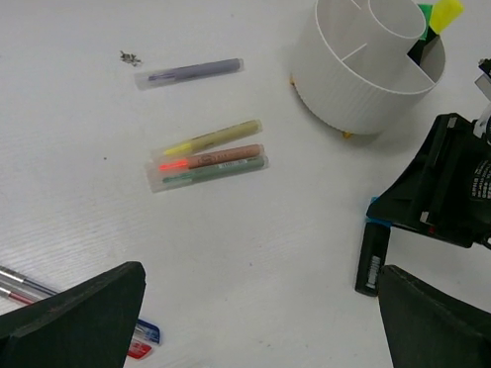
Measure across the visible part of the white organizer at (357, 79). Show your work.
Physical size ~ 13.4 cm
Opposite edges: (314, 7), (412, 105)
Apparent size = sqrt((412 - 314)**2 + (105 - 7)**2) = 139 px
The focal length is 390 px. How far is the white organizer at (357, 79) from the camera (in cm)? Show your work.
Distance = focal length * physical size / apparent size = 390 * 13.4 / 139 = 37.6 cm
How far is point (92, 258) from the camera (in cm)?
31.7
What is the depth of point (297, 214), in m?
0.389
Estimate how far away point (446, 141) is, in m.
0.306
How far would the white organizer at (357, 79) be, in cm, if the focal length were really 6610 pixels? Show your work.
Distance = focal length * physical size / apparent size = 6610 * 13.4 / 139 = 637.2 cm
